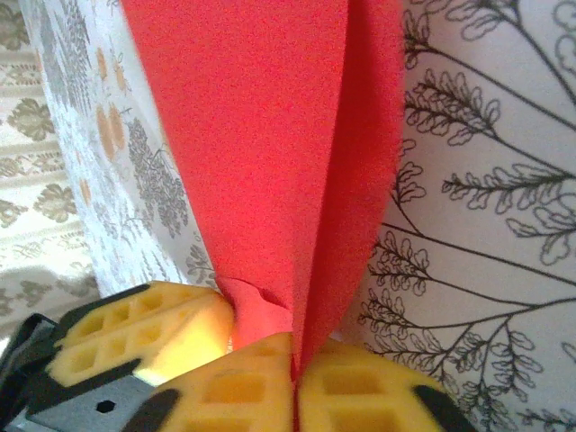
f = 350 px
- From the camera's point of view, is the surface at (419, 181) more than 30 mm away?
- Yep.
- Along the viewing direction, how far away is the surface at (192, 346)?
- 127 mm.
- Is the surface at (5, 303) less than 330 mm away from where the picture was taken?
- Nope.
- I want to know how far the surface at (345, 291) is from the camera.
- 81 mm.
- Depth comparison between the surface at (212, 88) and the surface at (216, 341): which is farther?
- The surface at (216, 341).
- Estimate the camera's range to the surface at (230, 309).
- 141 mm.
